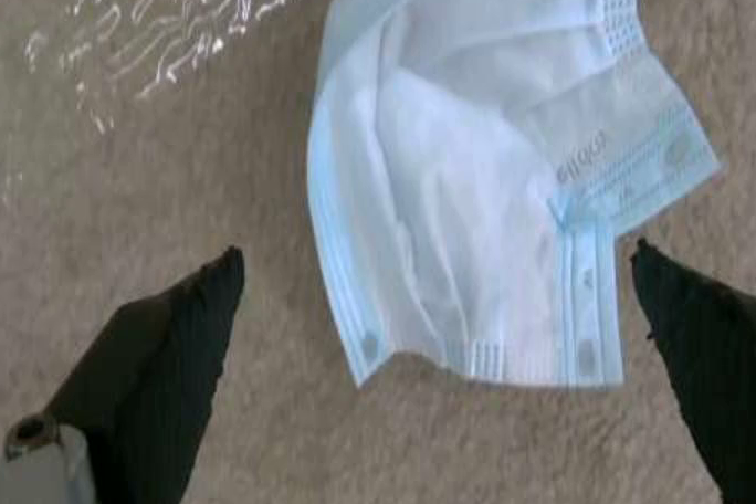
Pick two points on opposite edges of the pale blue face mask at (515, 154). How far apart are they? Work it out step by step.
Physical size ~ 10.9 cm
Edge pixels: (308, 165), (710, 144)
Size in the image = sqrt((710 - 308)**2 + (165 - 144)**2) = 403 px
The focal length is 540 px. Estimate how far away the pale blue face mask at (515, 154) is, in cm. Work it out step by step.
Depth = focal length * physical size / size in the image = 540 * 10.9 / 403 = 14.6 cm
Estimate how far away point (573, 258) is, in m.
0.154
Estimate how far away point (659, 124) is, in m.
0.148
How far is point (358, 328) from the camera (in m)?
0.157
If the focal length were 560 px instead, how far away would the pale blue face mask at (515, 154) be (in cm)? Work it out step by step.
Depth = focal length * physical size / size in the image = 560 * 10.9 / 403 = 15.1 cm
